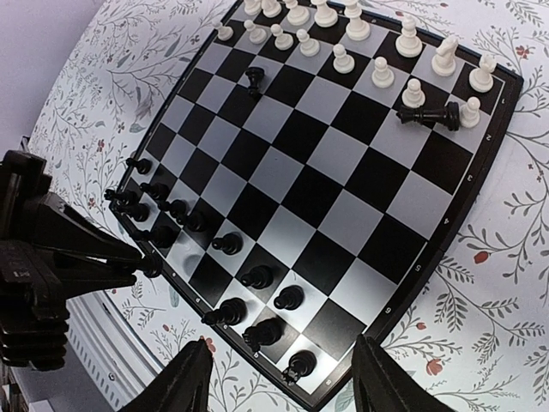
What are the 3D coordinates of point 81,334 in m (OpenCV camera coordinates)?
(-0.258, 0.172, 0.303)

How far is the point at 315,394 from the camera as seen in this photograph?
0.558 ft

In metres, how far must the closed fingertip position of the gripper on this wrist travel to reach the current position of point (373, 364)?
0.035

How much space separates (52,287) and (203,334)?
0.181m

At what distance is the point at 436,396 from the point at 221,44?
1.139 ft

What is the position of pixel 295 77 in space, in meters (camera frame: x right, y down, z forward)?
(0.015, -0.098, 0.213)

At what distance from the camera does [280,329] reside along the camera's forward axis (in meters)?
0.188

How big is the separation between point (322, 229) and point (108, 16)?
1.908 ft

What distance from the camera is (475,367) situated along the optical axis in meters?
0.144

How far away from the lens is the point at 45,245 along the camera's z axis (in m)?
0.122

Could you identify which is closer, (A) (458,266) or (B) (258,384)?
(A) (458,266)

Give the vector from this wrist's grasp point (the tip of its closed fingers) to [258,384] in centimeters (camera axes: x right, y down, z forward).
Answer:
(-1.5, 9.2, 11.0)

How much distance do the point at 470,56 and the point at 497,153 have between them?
0.238 ft

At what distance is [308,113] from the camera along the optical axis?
8.03 inches

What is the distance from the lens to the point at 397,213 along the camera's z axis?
0.170 meters

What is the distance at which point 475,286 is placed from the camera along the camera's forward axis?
0.511 feet

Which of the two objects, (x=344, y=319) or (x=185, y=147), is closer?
(x=344, y=319)

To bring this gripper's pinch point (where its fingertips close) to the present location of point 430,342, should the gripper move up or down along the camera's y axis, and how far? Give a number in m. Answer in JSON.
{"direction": "down", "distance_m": 0.040}

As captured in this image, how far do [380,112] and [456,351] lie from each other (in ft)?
0.559

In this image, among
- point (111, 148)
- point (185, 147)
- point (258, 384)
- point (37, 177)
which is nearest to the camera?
point (37, 177)

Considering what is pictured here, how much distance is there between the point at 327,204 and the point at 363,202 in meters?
0.024

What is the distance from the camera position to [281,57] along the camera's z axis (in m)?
0.221

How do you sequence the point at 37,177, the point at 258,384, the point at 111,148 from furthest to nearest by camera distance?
the point at 111,148 > the point at 258,384 > the point at 37,177

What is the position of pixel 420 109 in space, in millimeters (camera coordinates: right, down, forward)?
(91, -60, 163)

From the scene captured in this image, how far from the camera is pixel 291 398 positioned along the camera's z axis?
0.577 feet

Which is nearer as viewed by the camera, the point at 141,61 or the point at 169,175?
the point at 169,175

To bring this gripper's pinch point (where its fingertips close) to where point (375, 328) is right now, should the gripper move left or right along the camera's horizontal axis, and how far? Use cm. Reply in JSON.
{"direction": "right", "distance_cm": 6.0}
